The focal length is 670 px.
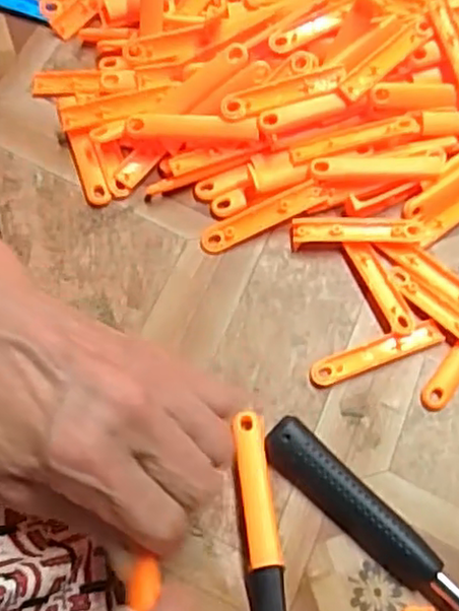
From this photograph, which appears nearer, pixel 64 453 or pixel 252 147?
pixel 64 453

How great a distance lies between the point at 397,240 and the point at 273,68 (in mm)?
124

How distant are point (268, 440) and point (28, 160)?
0.723 feet

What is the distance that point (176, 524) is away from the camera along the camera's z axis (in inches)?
10.17

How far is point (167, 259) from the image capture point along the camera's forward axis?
0.385 meters

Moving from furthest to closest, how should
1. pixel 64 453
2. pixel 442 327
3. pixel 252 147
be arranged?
1. pixel 252 147
2. pixel 442 327
3. pixel 64 453

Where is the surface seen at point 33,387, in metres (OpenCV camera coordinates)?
(-0.070, 0.030, 0.250)

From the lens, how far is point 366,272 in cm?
37.5

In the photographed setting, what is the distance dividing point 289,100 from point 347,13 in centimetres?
6.6

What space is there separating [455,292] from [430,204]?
5.6 cm

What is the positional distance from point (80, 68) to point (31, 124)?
0.050 m

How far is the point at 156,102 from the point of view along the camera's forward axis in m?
0.404

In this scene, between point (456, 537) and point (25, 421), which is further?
point (456, 537)

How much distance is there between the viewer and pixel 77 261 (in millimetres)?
386

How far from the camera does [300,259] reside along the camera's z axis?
1.254 ft

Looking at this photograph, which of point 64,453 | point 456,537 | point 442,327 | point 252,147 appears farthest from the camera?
point 252,147

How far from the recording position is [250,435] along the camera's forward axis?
0.333 metres

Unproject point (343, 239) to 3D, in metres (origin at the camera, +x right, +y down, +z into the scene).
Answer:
(0.066, -0.038, 0.377)

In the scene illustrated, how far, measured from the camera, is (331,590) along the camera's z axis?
31.0 centimetres

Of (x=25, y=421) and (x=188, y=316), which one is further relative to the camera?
(x=188, y=316)

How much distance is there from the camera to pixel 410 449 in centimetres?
33.6

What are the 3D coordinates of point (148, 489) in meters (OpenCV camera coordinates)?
(-0.029, 0.070, 0.254)

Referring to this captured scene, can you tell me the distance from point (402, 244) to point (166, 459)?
19.6cm
